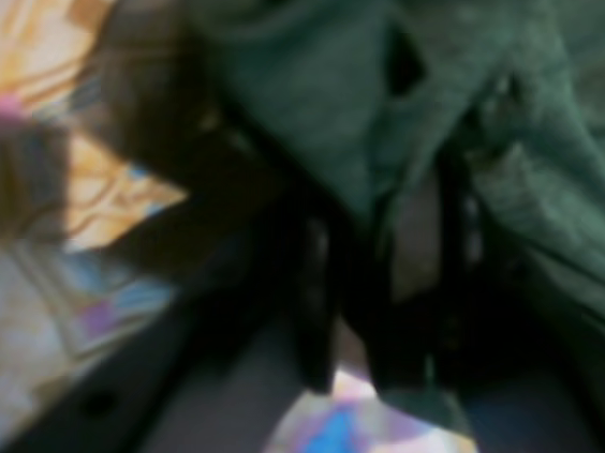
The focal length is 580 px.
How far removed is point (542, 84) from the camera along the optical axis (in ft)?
0.431

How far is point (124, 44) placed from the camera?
125 millimetres

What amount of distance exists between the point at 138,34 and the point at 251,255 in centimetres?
5.9

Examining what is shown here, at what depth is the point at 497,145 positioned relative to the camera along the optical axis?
13.1 centimetres

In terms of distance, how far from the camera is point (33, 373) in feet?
0.451

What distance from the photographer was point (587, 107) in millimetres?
137

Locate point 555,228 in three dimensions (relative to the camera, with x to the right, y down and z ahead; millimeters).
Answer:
(63, 1, 137)

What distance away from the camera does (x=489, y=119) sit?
0.130m

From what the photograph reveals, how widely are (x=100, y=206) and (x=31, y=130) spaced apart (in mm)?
20

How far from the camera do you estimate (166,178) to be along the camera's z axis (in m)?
0.127

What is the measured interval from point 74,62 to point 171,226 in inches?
1.54

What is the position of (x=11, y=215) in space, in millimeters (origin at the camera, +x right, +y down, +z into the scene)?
(-60, -2, 131)

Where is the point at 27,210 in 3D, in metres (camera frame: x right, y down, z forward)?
(-0.057, -0.003, 0.132)

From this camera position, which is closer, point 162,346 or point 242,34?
point 162,346

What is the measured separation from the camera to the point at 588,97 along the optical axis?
5.38 inches

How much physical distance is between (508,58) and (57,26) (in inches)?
3.83

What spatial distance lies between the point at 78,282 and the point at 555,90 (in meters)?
0.117

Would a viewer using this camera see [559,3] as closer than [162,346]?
No

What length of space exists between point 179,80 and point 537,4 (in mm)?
85

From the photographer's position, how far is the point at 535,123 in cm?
13.2
